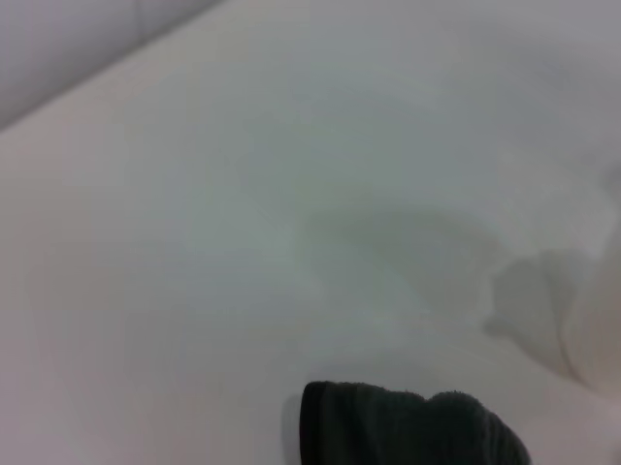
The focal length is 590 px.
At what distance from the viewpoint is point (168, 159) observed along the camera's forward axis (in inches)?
12.67

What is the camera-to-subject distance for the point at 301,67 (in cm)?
39.0

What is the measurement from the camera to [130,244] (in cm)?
28.3

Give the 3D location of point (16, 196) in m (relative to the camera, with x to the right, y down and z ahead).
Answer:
(-0.142, -0.019, 0.294)

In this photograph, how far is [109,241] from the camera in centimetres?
28.3

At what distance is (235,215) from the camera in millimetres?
301

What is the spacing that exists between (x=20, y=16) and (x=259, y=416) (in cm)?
24.4

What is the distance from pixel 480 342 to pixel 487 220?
0.077 m

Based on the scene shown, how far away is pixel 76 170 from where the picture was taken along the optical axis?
309mm

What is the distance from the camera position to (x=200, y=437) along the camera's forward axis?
0.228 meters

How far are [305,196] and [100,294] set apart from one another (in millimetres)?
115

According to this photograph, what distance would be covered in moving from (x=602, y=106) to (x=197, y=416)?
1.079ft

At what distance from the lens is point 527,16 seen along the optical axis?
1.513 feet

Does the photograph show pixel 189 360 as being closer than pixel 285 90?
Yes

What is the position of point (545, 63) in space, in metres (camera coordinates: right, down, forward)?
(0.171, -0.122, 0.422)

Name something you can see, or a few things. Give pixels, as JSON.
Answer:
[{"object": "rag", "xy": [408, 426]}]

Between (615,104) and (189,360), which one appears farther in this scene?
(615,104)

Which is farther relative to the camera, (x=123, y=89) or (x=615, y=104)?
(x=615, y=104)
